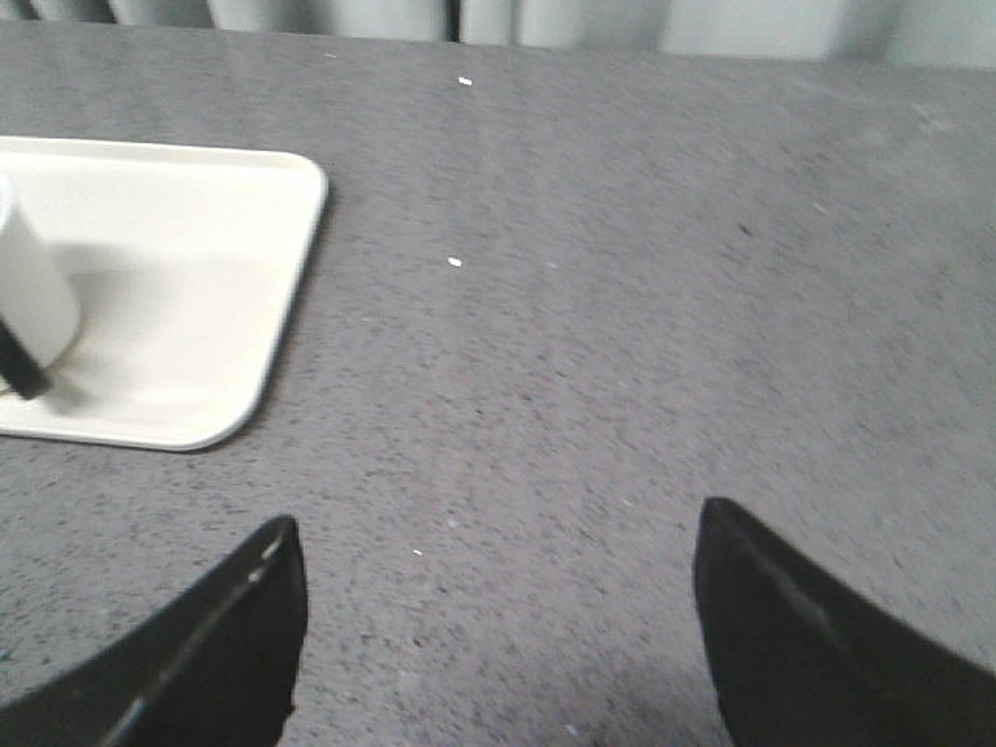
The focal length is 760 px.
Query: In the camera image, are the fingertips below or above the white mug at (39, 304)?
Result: Below.
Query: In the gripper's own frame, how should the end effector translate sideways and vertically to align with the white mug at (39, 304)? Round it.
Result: Left: 23 cm and down: 4 cm.
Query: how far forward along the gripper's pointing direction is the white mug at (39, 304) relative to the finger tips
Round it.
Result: 27 cm.
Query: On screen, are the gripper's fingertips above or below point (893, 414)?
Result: Below.
